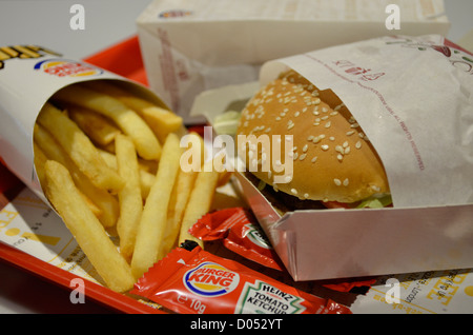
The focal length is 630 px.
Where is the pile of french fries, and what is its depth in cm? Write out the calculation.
Position in the image: (118, 177)
Edge pixels: (69, 86), (160, 257)
Apparent span = sqrt((160 - 69)^2 + (257 - 86)^2) = 194 px
Actual span ≈ 9.4 cm
Distance from the camera = focal length * actual span / apparent span = 630 * 9.4 / 194 = 30.5 cm
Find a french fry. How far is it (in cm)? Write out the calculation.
Position in the image: (157, 209)
Edge pixels: (138, 277), (176, 135)
Apparent span = sqrt((176 - 138)^2 + (277 - 135)^2) = 147 px
Actual span ≈ 6.8 cm
Distance from the camera = focal length * actual span / apparent span = 630 * 6.8 / 147 = 29.1 cm
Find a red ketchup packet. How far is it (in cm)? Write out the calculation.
Position in the image: (224, 288)
Edge pixels: (144, 275), (350, 311)
Apparent span = sqrt((350 - 144)^2 + (311 - 275)^2) = 209 px
Actual span ≈ 8.9 cm
Distance from the camera = focal length * actual span / apparent span = 630 * 8.9 / 209 = 26.8 cm
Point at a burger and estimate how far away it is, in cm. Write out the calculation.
Position in the image: (314, 148)
Edge pixels: (259, 91), (372, 207)
Apparent span = sqrt((372 - 259)^2 + (207 - 91)^2) = 162 px
Actual span ≈ 7.2 cm
Distance from the camera = focal length * actual span / apparent span = 630 * 7.2 / 162 = 28.0 cm
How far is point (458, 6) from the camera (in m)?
0.391
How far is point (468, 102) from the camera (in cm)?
26.8
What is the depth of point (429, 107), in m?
0.266
